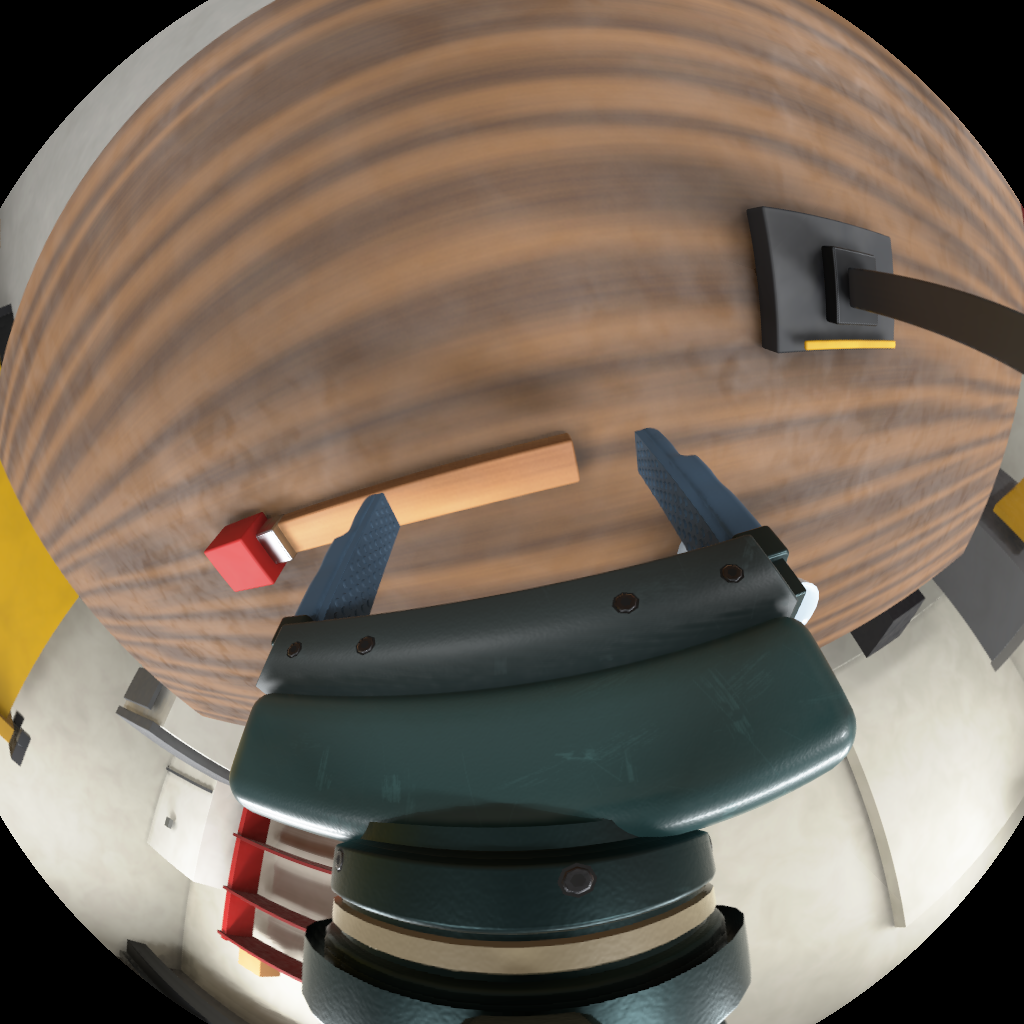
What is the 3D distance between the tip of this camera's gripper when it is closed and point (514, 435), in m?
0.063

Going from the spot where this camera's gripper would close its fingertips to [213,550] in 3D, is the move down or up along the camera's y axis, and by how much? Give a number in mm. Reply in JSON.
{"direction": "down", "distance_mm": 43}

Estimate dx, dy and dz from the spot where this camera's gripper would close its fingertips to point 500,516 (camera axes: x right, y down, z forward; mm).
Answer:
(-6, 16, 86)

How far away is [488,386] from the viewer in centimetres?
18.9

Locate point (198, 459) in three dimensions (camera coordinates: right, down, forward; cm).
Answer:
(-24.3, -4.1, 20.1)

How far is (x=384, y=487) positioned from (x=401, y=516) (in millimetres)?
21

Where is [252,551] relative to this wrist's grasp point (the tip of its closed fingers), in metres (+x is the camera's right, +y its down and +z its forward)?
(-0.185, 0.042, 0.058)

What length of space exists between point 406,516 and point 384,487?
0.023 metres

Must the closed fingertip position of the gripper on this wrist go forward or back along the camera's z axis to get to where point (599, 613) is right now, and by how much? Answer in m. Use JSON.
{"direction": "back", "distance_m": 0.094}

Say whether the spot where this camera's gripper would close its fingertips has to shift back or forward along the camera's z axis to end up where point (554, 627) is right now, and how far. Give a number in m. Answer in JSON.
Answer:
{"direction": "back", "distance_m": 0.094}

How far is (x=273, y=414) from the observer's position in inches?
7.45

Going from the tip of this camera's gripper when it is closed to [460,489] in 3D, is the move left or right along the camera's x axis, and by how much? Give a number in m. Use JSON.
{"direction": "left", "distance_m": 0.029}

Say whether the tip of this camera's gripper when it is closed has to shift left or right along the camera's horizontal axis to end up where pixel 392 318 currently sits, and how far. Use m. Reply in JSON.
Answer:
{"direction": "left", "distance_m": 0.062}

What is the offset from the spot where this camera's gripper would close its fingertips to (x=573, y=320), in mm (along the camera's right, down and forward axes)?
(34, -88, 17)

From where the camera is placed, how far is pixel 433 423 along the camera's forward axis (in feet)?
0.657

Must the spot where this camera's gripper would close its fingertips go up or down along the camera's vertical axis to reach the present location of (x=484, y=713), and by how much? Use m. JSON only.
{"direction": "down", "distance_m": 0.043}

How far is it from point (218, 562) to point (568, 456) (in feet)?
0.886

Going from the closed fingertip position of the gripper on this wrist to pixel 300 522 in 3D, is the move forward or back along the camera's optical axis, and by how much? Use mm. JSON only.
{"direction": "forward", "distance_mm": 68}

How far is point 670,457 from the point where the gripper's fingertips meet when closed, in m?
0.067

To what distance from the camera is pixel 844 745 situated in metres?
0.026
